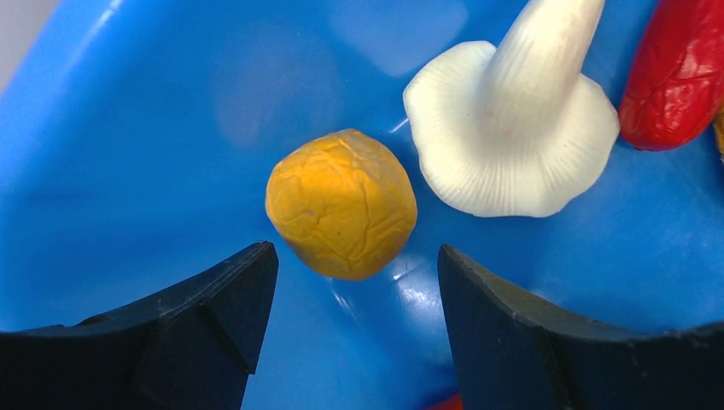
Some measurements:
Give me the fingertip distance to the red chili near (669, 106). (Unit: meters) Roughly is fine.
0.12

Sideways move to line up with the blue tub near (166, 94), please. (Unit: meters) Roughly is fine. Use signs: + is right.
-0.05

